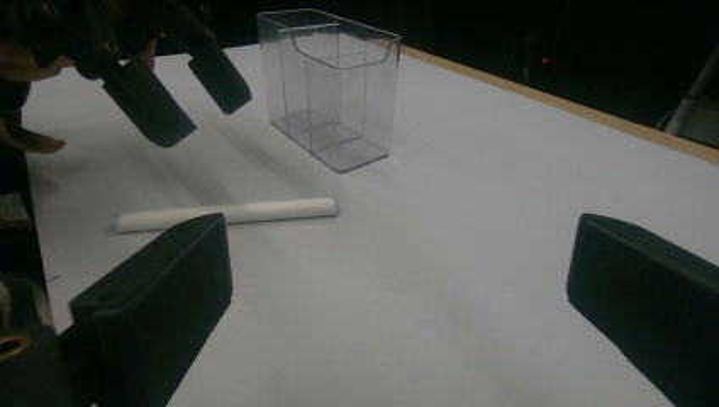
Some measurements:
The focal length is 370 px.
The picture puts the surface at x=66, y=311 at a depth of 184mm.
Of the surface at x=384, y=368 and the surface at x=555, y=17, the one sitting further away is the surface at x=555, y=17.
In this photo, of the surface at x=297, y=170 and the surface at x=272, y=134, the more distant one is the surface at x=272, y=134.
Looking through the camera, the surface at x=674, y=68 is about 1457mm away.
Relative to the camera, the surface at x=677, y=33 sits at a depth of 1429mm.
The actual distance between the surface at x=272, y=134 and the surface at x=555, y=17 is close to 1923mm.
